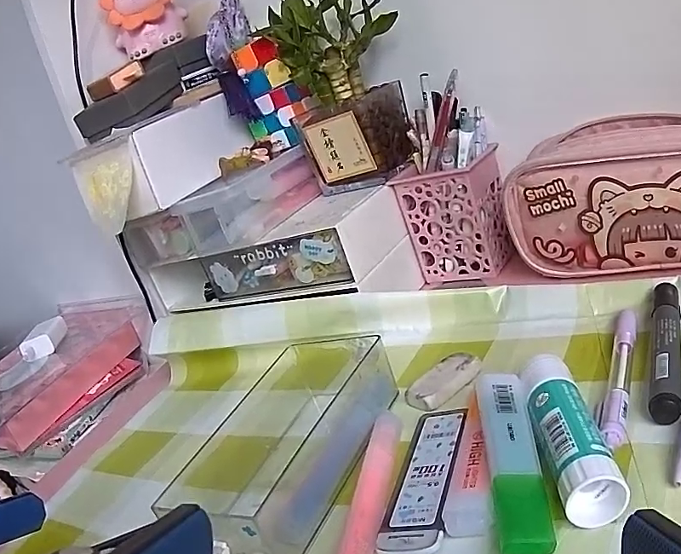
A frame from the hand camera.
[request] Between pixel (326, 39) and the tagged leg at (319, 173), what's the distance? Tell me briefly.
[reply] This photo doesn't show any tagged leg.
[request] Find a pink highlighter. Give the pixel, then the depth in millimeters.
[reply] (363, 514), 296 millimetres
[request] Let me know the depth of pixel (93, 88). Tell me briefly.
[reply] Somewhere near 520 millimetres.
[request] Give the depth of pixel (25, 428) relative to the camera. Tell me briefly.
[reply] About 674 millimetres from the camera.
